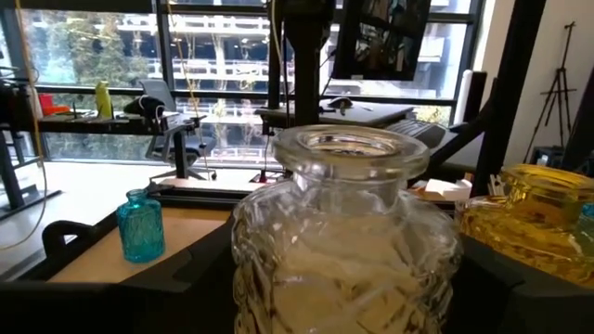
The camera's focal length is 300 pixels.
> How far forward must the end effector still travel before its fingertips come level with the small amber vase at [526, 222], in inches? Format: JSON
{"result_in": 1.6}
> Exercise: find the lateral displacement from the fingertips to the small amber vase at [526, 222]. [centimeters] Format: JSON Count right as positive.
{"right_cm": 10.8}
